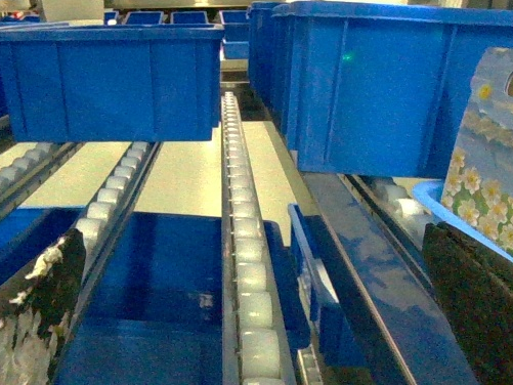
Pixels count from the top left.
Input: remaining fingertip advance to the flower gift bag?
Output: 0.169m.
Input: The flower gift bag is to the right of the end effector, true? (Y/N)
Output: Y.
